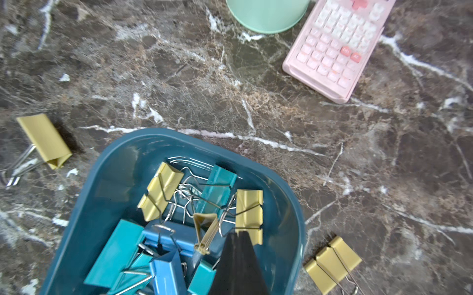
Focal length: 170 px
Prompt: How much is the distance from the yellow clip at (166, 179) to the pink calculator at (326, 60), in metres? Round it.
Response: Roughly 0.21 m.

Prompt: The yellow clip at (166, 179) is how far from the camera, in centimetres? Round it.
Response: It's roughly 17 cm from the lens.

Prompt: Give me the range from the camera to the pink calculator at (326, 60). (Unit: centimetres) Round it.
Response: It's roughly 18 cm from the lens.

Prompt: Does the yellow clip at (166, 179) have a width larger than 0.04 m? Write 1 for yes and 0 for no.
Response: 0

